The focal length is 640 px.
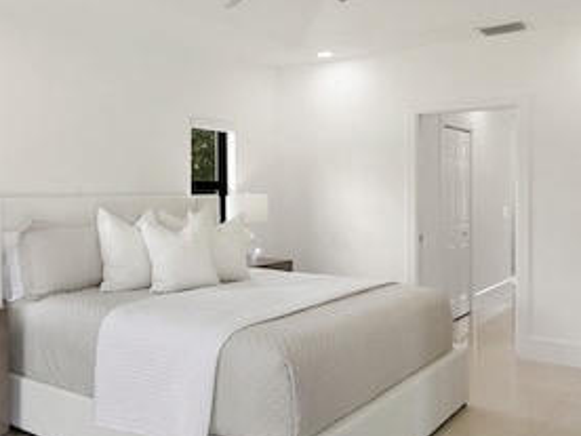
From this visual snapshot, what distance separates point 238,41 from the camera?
5253 mm

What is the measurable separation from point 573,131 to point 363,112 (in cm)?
169

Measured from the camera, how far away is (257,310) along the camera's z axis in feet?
9.82

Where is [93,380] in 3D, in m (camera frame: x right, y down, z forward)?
(-0.94, 0.77, 2.96)

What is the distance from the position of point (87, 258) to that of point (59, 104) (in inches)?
45.5

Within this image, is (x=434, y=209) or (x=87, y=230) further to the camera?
(x=434, y=209)

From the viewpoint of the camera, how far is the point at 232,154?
589 centimetres

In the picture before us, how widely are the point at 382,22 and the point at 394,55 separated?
782 mm

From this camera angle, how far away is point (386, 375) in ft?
10.4

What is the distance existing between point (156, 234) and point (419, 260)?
287 cm

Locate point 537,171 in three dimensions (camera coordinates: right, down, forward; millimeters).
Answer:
(1869, -371, 5346)

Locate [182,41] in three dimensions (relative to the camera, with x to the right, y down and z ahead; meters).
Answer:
(-0.90, -1.45, 5.10)

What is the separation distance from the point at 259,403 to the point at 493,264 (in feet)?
18.4

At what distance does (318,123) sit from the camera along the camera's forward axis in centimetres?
627

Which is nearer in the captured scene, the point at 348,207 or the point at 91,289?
the point at 91,289

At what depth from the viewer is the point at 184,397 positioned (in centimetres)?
261

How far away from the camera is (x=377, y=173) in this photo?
6.00 metres

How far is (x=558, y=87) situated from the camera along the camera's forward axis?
17.2 feet

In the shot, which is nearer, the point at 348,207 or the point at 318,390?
the point at 318,390

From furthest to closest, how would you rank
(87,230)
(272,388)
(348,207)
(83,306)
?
1. (348,207)
2. (87,230)
3. (83,306)
4. (272,388)

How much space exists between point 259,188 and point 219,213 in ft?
1.93

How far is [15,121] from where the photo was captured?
12.6 feet

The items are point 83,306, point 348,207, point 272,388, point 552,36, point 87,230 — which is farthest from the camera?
point 348,207
